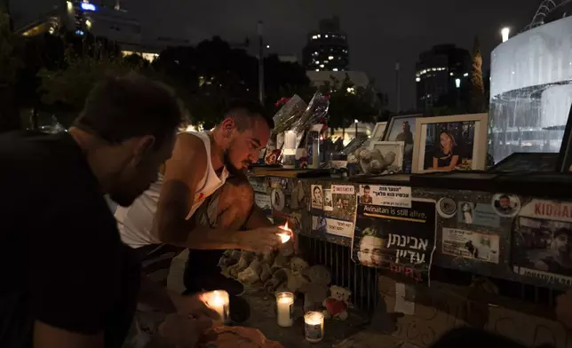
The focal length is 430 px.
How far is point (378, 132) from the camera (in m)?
4.051
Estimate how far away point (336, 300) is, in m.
3.062
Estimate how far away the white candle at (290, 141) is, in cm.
388.5
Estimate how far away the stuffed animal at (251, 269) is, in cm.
373.4
